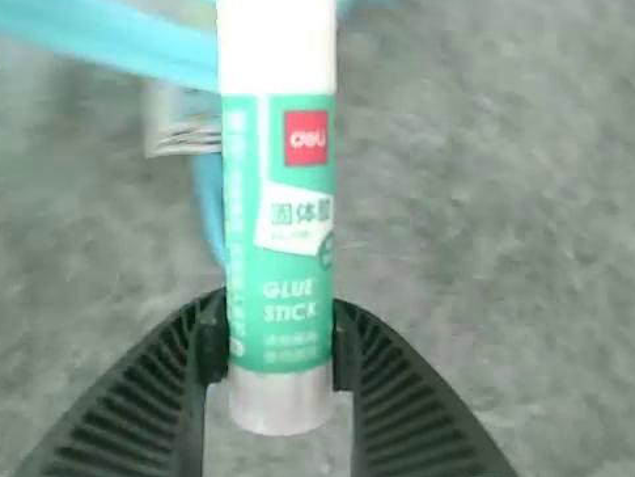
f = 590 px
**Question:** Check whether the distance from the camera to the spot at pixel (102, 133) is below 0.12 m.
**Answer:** no

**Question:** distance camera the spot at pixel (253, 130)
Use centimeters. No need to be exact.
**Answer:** about 11 cm

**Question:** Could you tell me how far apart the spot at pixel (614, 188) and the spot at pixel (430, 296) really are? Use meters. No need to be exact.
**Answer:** about 0.09 m

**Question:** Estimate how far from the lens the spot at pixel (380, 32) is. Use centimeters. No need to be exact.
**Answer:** about 23 cm

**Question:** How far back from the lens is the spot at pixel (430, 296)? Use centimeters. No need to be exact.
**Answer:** about 24 cm

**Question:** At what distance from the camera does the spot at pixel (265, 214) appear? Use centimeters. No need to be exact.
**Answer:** about 11 cm

